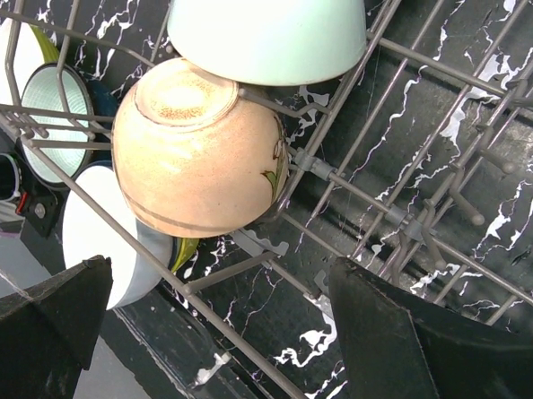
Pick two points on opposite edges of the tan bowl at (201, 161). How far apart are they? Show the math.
Actual size ≈ 10.3 cm
Edges: (115, 120), (278, 191)
Size in pixels = √((278 - 115)² + (191 - 120)²) = 178 px
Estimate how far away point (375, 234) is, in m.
0.296
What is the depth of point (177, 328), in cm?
42.0
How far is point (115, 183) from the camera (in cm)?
29.3
